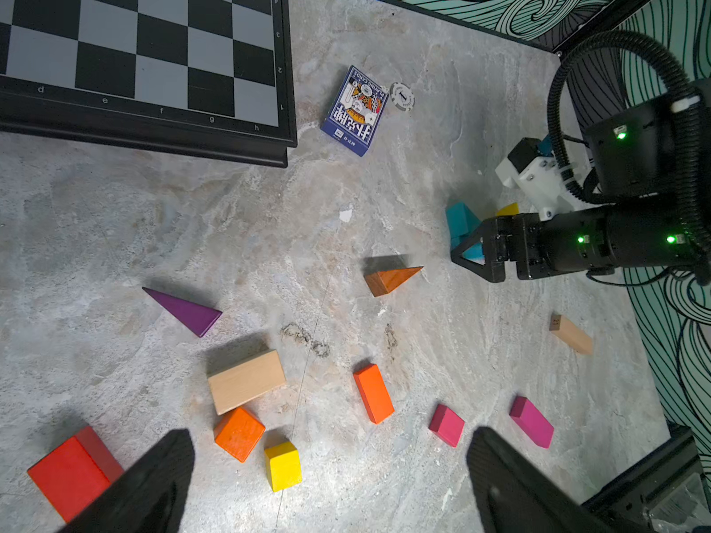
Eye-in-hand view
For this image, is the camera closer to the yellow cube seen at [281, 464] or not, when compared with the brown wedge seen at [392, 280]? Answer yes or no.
yes
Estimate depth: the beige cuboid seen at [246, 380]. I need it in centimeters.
That's 23.6 centimeters.
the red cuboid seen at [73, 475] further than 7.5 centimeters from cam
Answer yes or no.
yes
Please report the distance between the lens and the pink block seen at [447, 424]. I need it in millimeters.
About 339 millimeters.
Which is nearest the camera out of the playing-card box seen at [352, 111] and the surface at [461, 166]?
The playing-card box seen at [352, 111] is closer to the camera.
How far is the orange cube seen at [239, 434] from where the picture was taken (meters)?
Close to 0.226 meters.
